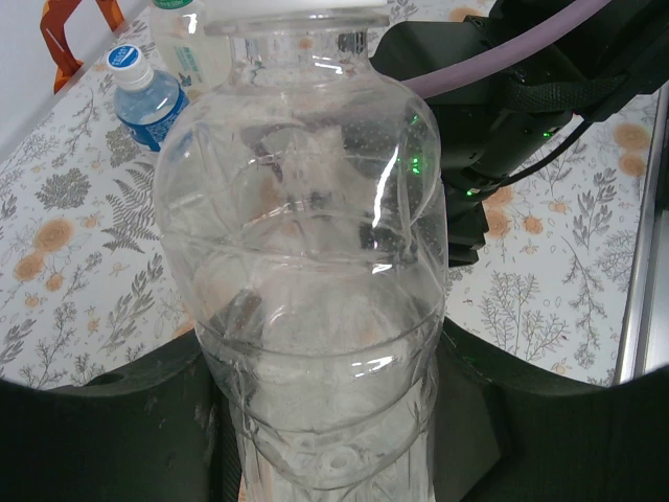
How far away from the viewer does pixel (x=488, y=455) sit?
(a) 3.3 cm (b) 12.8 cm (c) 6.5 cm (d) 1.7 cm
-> c
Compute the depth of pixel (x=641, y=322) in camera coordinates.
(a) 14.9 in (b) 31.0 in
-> a
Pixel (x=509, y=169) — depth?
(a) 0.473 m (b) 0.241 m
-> b
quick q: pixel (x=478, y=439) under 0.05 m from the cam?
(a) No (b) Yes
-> a
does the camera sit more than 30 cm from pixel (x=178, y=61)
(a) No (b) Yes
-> b
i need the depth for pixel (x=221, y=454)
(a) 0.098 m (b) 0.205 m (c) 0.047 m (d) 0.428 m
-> a
